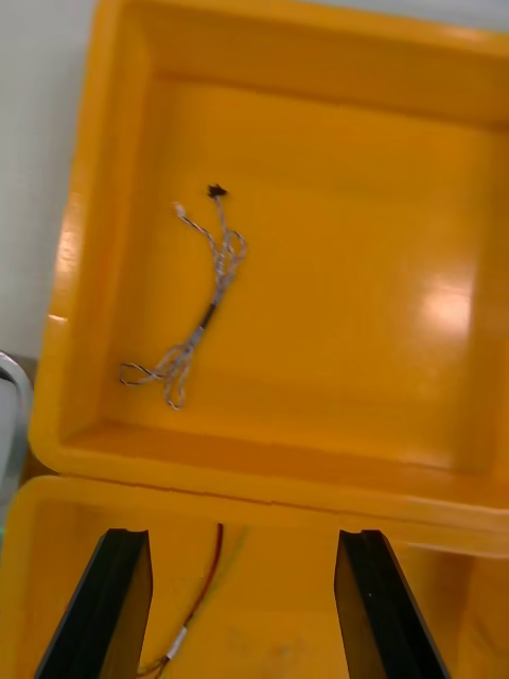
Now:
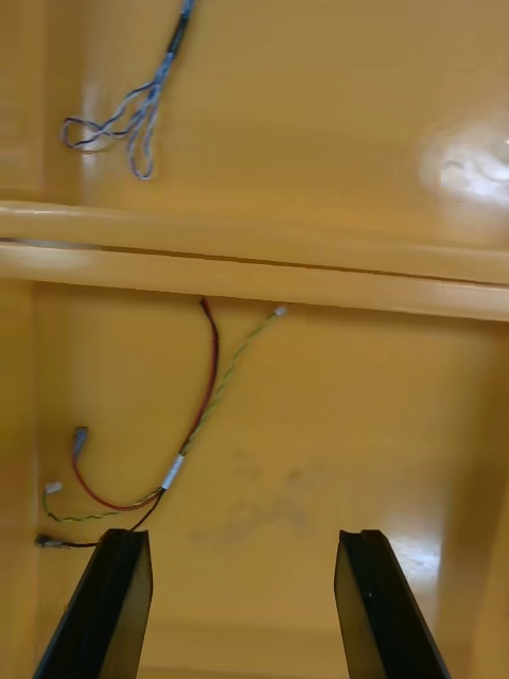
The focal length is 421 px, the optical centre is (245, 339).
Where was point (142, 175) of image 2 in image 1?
[174, 406]
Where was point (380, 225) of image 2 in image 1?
[349, 450]
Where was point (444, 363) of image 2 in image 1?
[401, 558]
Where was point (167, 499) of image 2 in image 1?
[171, 666]
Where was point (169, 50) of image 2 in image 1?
[200, 325]
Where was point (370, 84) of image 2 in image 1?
[342, 352]
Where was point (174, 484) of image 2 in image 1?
[178, 654]
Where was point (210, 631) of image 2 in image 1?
out of view
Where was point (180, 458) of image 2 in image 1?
[184, 631]
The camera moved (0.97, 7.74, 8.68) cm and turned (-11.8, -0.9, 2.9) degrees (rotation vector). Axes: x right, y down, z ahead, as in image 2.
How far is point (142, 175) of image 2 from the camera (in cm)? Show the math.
Match in image 1: (174, 406)
Lens distortion: small
Without the rotation = (174, 406) rotated by (11.8, 0.9, -2.9) degrees = (183, 322)
Parallax in y = 322 − 175 = 147 px
Pixels from centre = 322 − 339 = -17 px
Depth = (focal length × move down − pixels from centre × move ahead) / parallax = (421 × 7.74 − (-17) × 8.68) / 147 = (3258.54 − (-147.56)) / 147 = 3406.1 / 147 = 23.2 cm
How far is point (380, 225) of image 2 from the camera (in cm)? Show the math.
Match in image 1: (349, 450)
Lens distortion: small
Without the rotation = (349, 450) rotated by (11.8, 0.9, -2.9) degrees = (356, 356)
Parallax in y = 356 − 225 = 131 px
Pixels from centre = 356 − 339 = 17 px
Depth = (focal length × move down − pixels from centre × move ahead) / parallax = (421 × 7.74 − 17 × 8.68) / 131 = (3258.54 − 147.56) / 131 = 3110.98 / 131 = 23.7 cm
